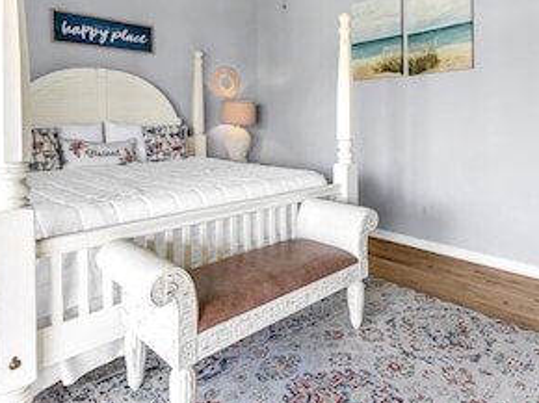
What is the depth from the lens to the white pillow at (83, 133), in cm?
355.8
